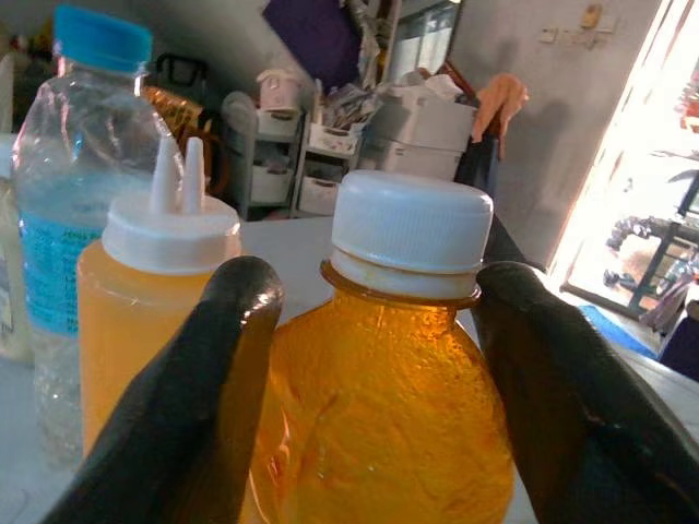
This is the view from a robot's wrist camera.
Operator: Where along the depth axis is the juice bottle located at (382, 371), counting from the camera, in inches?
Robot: approx. 3.1in
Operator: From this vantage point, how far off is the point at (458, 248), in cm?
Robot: approx. 7.5cm
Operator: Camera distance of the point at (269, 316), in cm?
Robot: approx. 8.2cm
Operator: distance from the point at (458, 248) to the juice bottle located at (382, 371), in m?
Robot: approx. 0.026m
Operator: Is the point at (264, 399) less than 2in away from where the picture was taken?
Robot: no
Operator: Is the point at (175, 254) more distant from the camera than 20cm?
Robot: no
